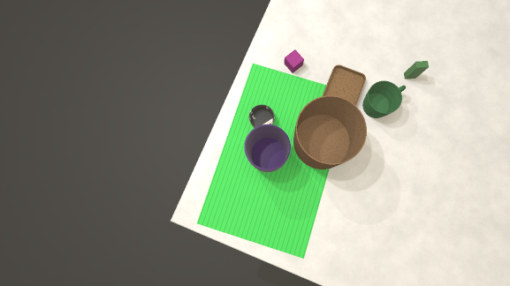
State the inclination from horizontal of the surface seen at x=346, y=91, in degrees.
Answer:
0 deg.
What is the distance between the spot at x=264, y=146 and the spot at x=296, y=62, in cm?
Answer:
23cm.
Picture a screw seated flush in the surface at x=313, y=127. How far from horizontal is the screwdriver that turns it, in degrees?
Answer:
90 deg.
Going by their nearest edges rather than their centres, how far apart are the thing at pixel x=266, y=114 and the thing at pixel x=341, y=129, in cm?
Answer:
6cm.
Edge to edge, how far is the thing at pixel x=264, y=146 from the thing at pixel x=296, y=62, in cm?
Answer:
18cm.
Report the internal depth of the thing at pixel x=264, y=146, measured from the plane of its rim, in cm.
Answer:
10cm.
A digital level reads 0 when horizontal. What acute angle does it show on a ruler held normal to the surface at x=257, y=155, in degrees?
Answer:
89 deg.
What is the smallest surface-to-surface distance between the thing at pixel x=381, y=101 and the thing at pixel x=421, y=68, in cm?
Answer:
4cm.
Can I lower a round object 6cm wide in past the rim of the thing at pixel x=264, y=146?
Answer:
Yes.
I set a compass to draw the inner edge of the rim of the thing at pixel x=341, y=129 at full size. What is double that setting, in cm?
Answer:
15cm.
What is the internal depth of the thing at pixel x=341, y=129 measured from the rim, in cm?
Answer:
13cm.
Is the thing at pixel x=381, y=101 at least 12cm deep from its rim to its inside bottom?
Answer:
No.
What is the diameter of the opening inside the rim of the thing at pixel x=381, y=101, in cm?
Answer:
8cm.
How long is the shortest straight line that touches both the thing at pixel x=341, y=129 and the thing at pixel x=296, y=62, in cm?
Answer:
13cm.
